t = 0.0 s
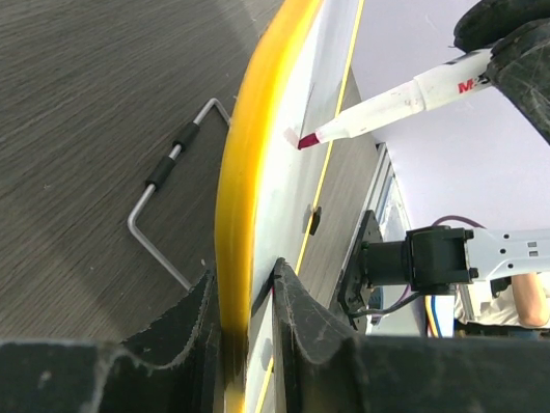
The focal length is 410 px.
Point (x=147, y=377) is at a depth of 1.7 in.
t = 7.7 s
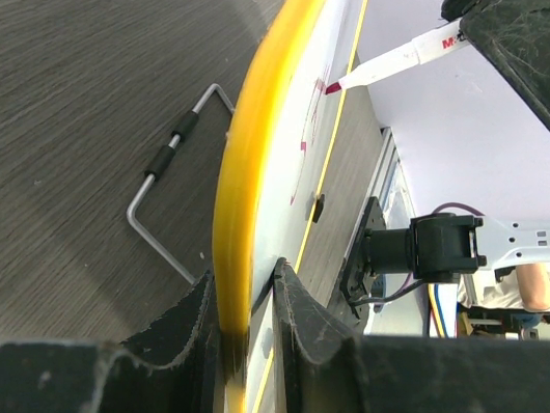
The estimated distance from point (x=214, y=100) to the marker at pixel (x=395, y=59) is 7.9 in.
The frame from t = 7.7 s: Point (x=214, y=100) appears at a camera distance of 13.0 in.
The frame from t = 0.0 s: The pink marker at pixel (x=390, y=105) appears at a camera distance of 4.3 in.
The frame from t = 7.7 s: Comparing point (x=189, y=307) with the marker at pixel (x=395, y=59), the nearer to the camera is point (x=189, y=307).
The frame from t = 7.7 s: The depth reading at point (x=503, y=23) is 5.6 in.
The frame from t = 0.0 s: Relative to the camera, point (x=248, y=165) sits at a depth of 3.5 in.
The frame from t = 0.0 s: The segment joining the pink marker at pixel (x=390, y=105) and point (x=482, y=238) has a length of 17.3 in.
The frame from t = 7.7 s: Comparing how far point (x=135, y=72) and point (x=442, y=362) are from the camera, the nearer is point (x=442, y=362).
